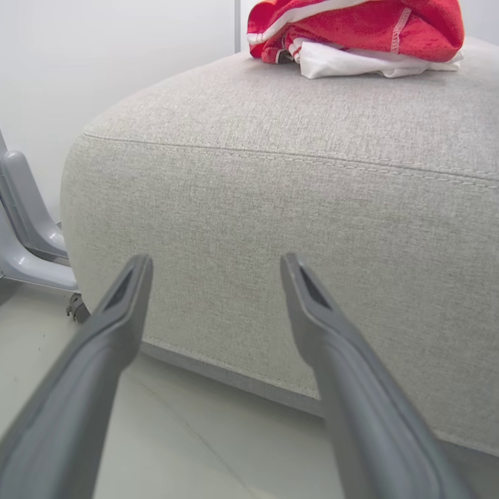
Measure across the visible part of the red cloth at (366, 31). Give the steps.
Real span ≈ 20.1 cm
Opposite edges: (247, 31), (464, 31)
Apparent span = 464 - 247 = 217 px
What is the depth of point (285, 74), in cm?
32.4
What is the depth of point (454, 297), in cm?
20.9
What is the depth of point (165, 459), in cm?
37.8
